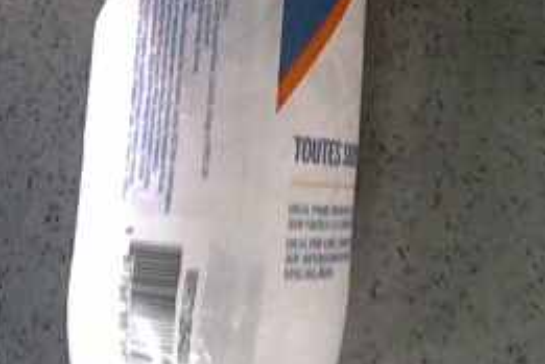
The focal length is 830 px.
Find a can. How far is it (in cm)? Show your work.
Pixel: (241, 5)
Opposite edges: (100, 5), (364, 31)
Span in pixels = sqrt((364 - 100)**2 + (31 - 5)**2) = 265 px
Real span ~ 6.8 cm
Depth = focal length * real span / span in pixels = 830 * 6.8 / 265 = 21.3 cm
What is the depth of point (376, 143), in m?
0.252
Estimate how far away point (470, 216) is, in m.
0.238
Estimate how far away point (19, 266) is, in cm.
29.8
